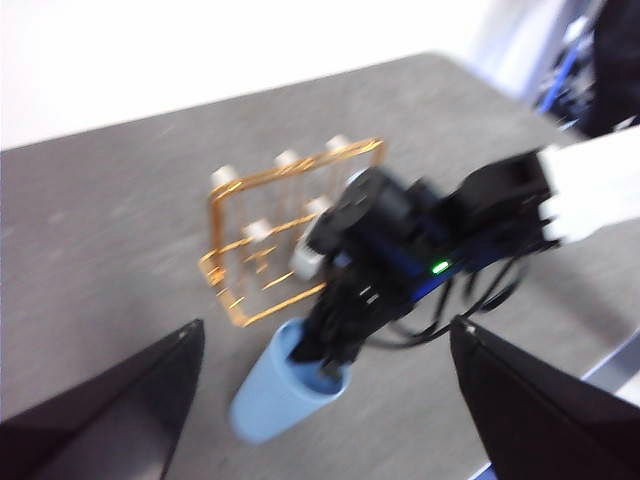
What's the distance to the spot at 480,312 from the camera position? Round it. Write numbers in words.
Sixty-two centimetres

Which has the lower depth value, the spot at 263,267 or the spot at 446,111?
The spot at 263,267

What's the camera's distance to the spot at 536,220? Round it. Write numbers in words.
Thirty-three centimetres

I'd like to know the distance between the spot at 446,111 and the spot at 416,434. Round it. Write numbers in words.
Seventy centimetres

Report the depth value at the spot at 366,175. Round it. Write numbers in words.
Thirty-six centimetres

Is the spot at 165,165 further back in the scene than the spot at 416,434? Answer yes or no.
Yes

